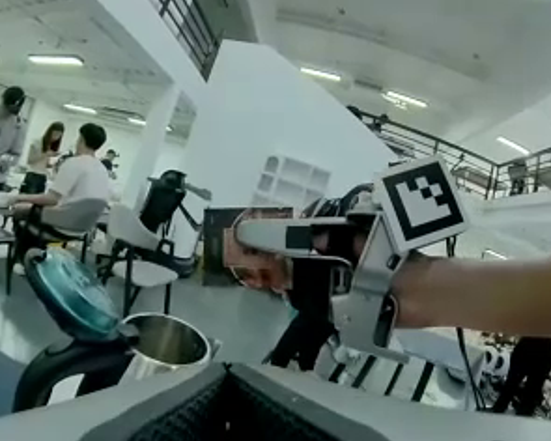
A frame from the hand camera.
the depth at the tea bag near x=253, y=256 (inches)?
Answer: 10.4 in
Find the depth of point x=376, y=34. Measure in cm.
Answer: 647.2 cm
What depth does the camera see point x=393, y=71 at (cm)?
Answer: 767.4 cm
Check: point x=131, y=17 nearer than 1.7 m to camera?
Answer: no
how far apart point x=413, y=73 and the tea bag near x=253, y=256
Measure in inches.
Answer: 363.2 in
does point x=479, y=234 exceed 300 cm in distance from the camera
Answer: yes
